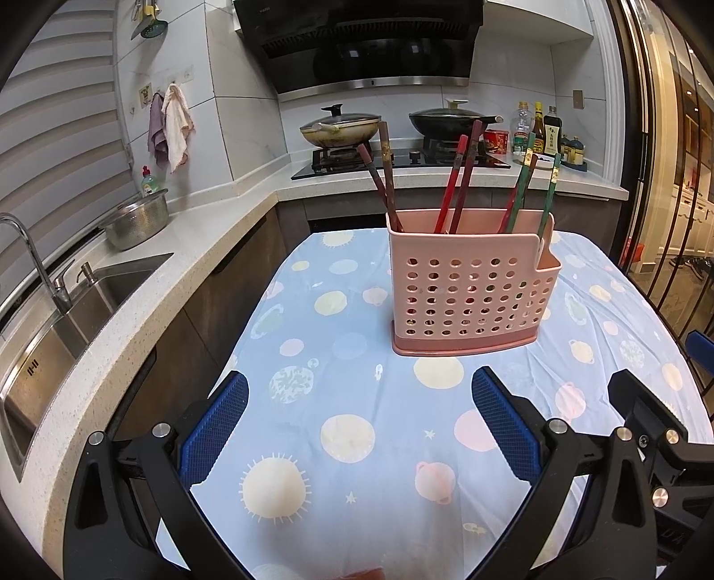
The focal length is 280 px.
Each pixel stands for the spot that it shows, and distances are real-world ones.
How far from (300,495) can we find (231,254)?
1.699 feet

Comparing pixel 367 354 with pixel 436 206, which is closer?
pixel 367 354

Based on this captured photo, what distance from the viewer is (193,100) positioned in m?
0.611

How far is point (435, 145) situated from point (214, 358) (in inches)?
40.61

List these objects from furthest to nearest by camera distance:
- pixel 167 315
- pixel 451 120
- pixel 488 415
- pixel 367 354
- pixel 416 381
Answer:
pixel 451 120
pixel 167 315
pixel 367 354
pixel 416 381
pixel 488 415

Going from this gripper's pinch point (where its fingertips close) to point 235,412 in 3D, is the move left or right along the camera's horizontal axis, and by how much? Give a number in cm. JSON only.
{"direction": "left", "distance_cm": 4.8}

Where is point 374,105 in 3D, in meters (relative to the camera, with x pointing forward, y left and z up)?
(1.094, -0.079, 0.875)

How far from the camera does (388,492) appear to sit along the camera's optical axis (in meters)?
0.180

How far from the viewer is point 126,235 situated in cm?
60.0

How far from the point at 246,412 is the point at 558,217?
104.4cm

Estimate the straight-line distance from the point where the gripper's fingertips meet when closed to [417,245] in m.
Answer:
0.127

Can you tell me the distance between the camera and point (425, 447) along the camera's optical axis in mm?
210

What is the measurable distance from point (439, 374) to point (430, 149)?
971mm

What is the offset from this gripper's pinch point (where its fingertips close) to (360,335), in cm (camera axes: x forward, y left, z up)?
(20.3, -0.3, -2.1)

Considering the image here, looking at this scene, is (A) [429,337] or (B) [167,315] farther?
(B) [167,315]

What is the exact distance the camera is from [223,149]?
723mm

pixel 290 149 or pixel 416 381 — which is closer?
pixel 416 381

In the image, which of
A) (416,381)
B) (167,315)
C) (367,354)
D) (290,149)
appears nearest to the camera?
(416,381)

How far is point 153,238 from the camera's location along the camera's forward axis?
0.645 m

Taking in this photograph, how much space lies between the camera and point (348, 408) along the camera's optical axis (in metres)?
0.252

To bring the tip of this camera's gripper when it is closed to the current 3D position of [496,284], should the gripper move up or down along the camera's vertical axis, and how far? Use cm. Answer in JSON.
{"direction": "up", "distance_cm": 4.0}

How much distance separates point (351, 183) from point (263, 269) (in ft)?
1.182

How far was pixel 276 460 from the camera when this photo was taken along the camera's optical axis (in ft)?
0.689

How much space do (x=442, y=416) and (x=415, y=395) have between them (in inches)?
1.43

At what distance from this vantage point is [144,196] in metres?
0.755

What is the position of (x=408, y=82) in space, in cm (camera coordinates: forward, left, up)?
(97.4, -22.8, 94.0)

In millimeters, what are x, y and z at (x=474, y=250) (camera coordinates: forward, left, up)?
(217, -99, 33)
